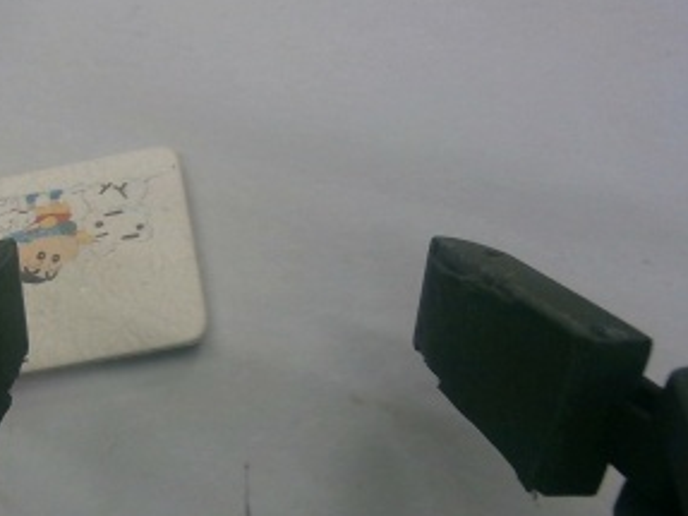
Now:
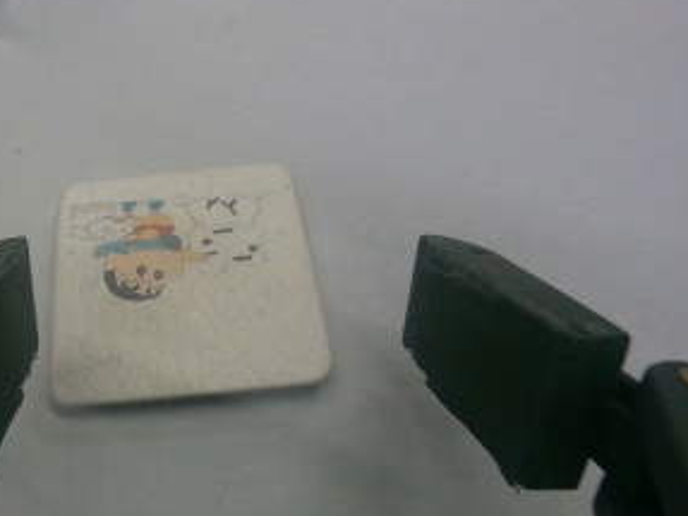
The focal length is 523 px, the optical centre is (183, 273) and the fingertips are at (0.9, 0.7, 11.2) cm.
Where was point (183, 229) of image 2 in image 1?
[78, 214]
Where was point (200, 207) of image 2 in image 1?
[94, 193]
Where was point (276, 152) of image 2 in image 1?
[169, 134]
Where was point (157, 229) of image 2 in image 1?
[55, 217]
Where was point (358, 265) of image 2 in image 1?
[240, 233]
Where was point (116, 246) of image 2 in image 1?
[20, 235]
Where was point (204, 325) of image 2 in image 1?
[94, 300]
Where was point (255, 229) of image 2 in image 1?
[142, 208]
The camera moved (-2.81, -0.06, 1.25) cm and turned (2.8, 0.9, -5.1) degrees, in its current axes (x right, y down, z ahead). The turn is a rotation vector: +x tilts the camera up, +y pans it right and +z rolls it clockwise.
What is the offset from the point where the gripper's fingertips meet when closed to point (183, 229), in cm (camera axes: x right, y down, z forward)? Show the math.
In image 1: (78, 214)
Lens distortion: small
Without the rotation = (78, 214) rotated by (-2.8, -0.9, 5.1) degrees = (74, 230)
Disparity in x = 74 - 183 = -109 px
Pixels from centre = 74 - 183 = -109 px
Depth = (focal length * move right - pixels from centre * move ahead) / disparity = (523 * (-2.81) - (-109) * 1.25) / (-109) = (-1469.63 - (-136.25)) / (-109) = -1333.38 / (-109) = 12.2 cm
Right of the camera = (x - centre x) * depth / focal length = (183 - 183) * 12.2 / 523 = 0.0 cm
Down from the camera = (y - centre y) * depth / focal length = (229 - 273) * 12.2 / 523 = -1.0 cm
From the fingertips = (right, down, depth) - fingertips = (0.0, -1.0, 12.2) - (0.9, 0.7, 11.2) = (-0.9, -1.7, 1.0) cm
Is that point where the fingertips would close? maybe
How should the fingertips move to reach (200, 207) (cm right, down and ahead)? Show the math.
In image 1: (94, 193)
Lens distortion: small
Without the rotation = (94, 193) rotated by (-2.8, -0.9, 5.1) degrees = (92, 211)
Disparity in x = 92 - 200 = -108 px
Pixels from centre = 92 - 183 = -91 px
Depth = (focal length * move right - pixels from centre * move ahead) / disparity = (523 * (-2.81) - (-91) * 1.25) / (-108) = (-1469.63 - (-113.75)) / (-108) = -1355.88 / (-108) = 12.6 cm
Right of the camera = (x - centre x) * depth / focal length = (200 - 183) * 12.6 / 523 = 0.4 cm
Down from the camera = (y - centre y) * depth / focal length = (207 - 273) * 12.6 / 523 = -1.6 cm
From the fingertips = (right, down, depth) - fingertips = (0.4, -1.6, 12.6) - (0.9, 0.7, 11.2) = (-0.5, -2.3, 1.4) cm
Is that point where the fingertips would close? no
